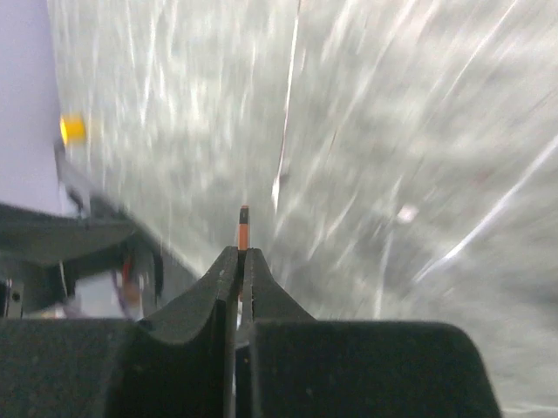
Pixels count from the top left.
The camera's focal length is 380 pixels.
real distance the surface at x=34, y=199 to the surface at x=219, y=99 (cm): 55
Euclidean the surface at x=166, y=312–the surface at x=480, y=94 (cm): 13
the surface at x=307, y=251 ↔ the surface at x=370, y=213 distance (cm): 5
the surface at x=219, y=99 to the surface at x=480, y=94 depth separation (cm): 12
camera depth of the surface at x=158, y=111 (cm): 33
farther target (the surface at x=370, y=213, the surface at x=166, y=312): surface at x=370, y=213
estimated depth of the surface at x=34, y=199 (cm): 64
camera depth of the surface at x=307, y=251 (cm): 23
